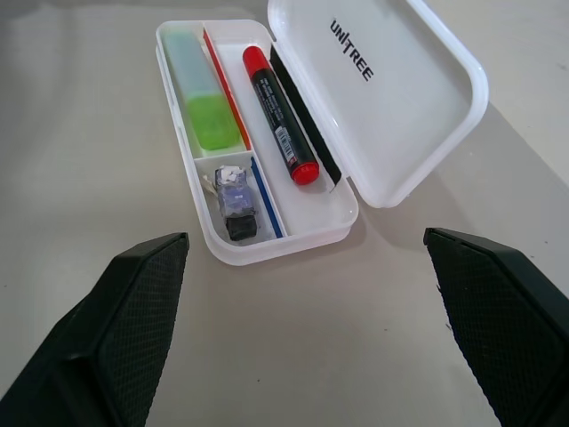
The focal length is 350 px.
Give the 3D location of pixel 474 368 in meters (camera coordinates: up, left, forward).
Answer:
(-0.035, -0.044, 0.077)

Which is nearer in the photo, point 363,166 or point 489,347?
point 489,347

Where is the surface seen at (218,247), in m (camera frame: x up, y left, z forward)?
(-0.018, 0.031, 0.176)

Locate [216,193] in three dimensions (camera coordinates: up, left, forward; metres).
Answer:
(0.011, 0.036, 0.203)

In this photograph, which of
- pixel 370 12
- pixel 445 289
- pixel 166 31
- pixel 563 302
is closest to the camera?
pixel 563 302

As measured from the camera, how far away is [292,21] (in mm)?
271

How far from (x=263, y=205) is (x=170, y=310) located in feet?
0.406

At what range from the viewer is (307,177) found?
0.699 ft

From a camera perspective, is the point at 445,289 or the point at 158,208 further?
the point at 158,208

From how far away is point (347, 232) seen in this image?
19.9 centimetres

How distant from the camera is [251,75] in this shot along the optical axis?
256mm

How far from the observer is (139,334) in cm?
6.7

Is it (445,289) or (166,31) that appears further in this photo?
(166,31)

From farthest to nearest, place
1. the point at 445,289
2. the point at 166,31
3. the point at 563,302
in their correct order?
the point at 166,31, the point at 445,289, the point at 563,302

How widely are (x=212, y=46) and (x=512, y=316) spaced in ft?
0.863

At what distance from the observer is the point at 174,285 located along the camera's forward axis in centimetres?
9.2

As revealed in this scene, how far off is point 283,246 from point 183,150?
88mm

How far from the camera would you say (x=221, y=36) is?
0.926 feet

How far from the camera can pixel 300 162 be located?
0.686 feet

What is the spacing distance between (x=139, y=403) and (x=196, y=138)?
0.179 m

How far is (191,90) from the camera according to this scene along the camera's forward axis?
22.9 cm

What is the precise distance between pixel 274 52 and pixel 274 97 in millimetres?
55

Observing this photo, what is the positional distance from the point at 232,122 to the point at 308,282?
0.112 metres
